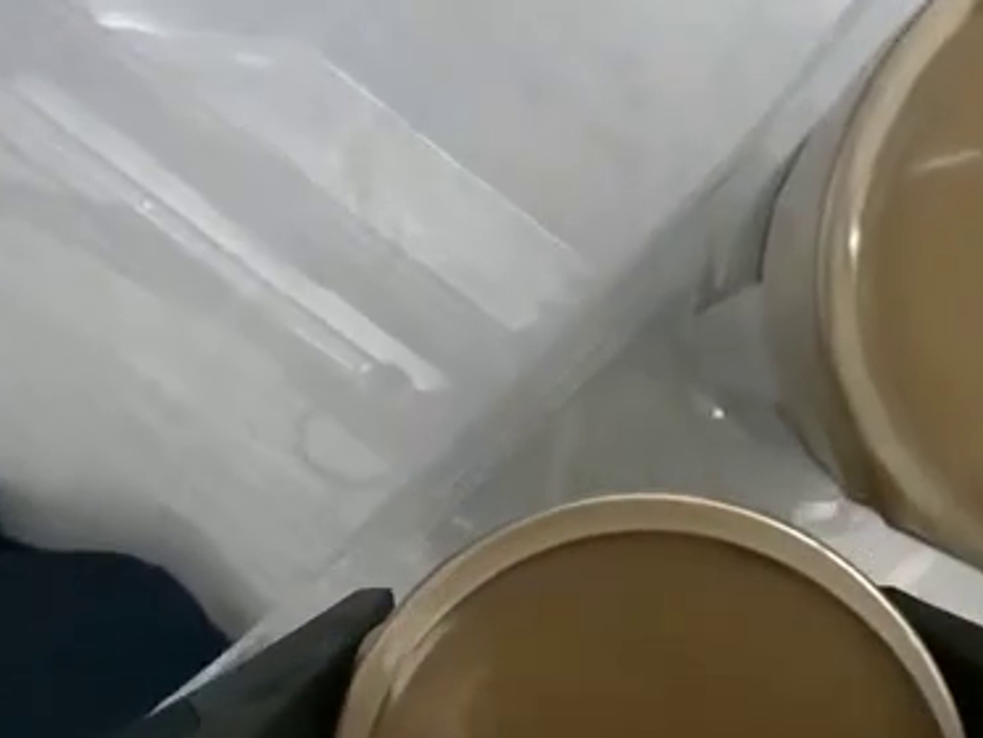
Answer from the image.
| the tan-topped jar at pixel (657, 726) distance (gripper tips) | 2.6 cm. |
